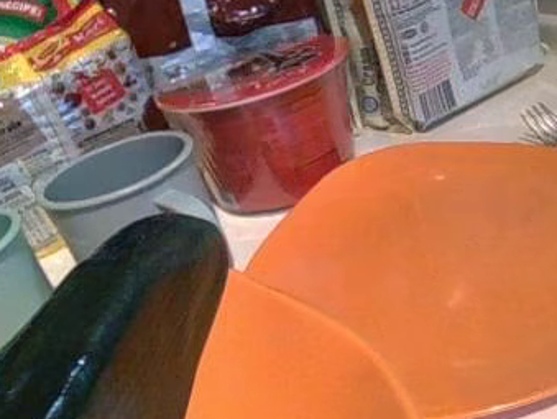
Q1. distance from camera to the point at (x=247, y=78) in m? Leave out the unit.
A1. 0.427

Q2. Tell me which of the point at (x=518, y=293) and the point at (x=245, y=5) sits nearer to the lens.
A2. point at (x=518, y=293)

Q3. As seen in the photo, which lies farther from the camera: the point at (x=393, y=278) or the point at (x=99, y=165)?
A3. point at (x=99, y=165)

